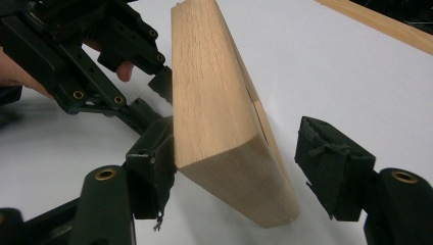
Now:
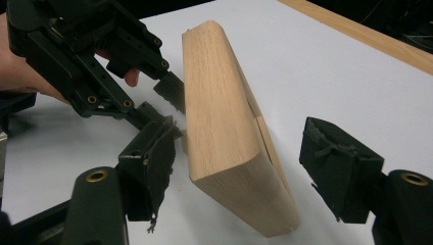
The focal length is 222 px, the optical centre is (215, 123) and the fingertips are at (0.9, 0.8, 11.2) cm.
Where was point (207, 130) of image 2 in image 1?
[196, 110]
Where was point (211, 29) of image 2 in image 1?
[203, 1]
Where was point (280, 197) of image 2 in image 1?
[278, 186]
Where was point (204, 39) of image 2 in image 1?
[195, 12]
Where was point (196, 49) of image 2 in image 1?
[186, 23]
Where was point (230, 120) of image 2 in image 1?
[222, 99]
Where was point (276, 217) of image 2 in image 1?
[274, 208]
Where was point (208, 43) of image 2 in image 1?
[200, 16]
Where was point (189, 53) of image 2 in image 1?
[178, 27]
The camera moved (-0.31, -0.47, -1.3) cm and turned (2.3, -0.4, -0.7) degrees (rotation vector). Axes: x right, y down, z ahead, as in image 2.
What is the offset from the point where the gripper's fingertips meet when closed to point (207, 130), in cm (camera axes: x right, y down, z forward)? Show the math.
Match in image 1: (196, 110)
Lens distortion: small
Corrected for the turn = (196, 110) rotated by (-2.3, 0.4, 0.7) degrees = (198, 119)
Shift in y = 119 - 130 = -11 px
Pixels from centre = 119 - 123 = -4 px
Depth = (focal length * move down - pixels from centre * move ahead) / shift = (222 * (-0.47) - (-4) * (-1.3)) / (-11) = (-104.34 - 5.2) / (-11) = -109.54 / (-11) = 10.0 cm
Right of the camera = (x - centre x) * depth / focal length = (207 - 215) * 10.0 / 222 = -0.4 cm
Down from the camera = (y - centre y) * depth / focal length = (130 - 123) * 10.0 / 222 = 0.3 cm
From the fingertips = (right, down, depth) - fingertips = (-0.4, 0.3, 10.0) - (0.9, 0.8, 11.2) = (-1.3, -0.5, -1.2) cm
Would the fingertips close on that exact spot? yes
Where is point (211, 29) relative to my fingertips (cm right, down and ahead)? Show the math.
Match in image 1: (203, 1)
Lens distortion: small
Corrected for the turn = (203, 1) rotated by (-2.3, 0.4, 0.7) degrees = (206, 12)
Shift in y = 12 - 29 = -17 px
Pixels from centre = 12 - 123 = -111 px
Depth = (focal length * move down - pixels from centre * move ahead) / shift = (222 * (-0.47) - (-111) * (-1.3)) / (-17) = (-104.34 - 144.3) / (-17) = -248.64 / (-17) = 14.6 cm
Right of the camera = (x - centre x) * depth / focal length = (211 - 215) * 14.6 / 222 = -0.3 cm
Down from the camera = (y - centre y) * depth / focal length = (29 - 123) * 14.6 / 222 = -6.2 cm
From the fingertips = (right, down, depth) - fingertips = (-0.3, -6.2, 14.6) - (0.9, 0.8, 11.2) = (-1.2, -7.0, 3.4) cm
Would the fingertips close on that exact spot? no
